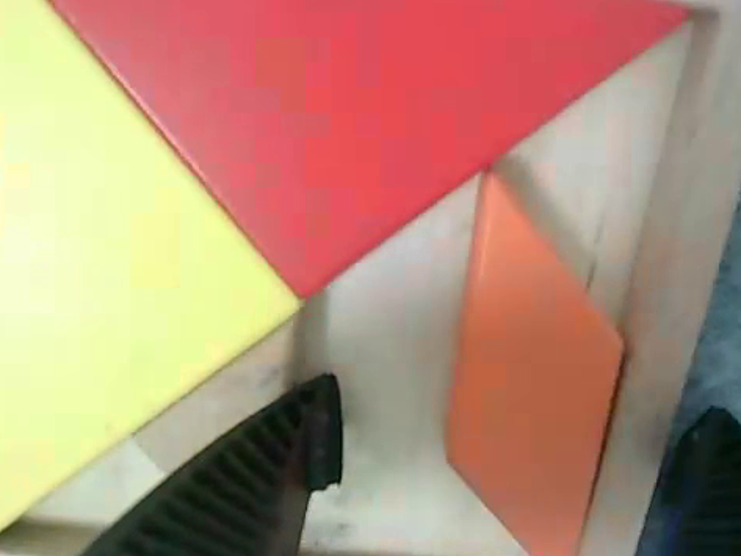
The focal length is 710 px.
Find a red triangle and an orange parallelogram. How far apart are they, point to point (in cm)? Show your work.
Red triangle: pixel (336, 101), depth ≈ 10.9 cm
Orange parallelogram: pixel (530, 384), depth ≈ 12.0 cm
Gap across the image ≈ 5.5 cm
Depth gap = 12.0 - 10.9 = 1.1 cm
Distance = √(gap across the image² + depth gap²) = √(5.5² + 1.1²) = 5.6 cm
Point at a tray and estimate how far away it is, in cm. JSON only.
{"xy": [710, 179], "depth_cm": 11.0}
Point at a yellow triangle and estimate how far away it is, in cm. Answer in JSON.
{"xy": [101, 259], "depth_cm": 11.7}
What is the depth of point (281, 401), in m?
0.114
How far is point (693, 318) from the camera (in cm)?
11.7
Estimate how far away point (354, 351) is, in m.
0.126
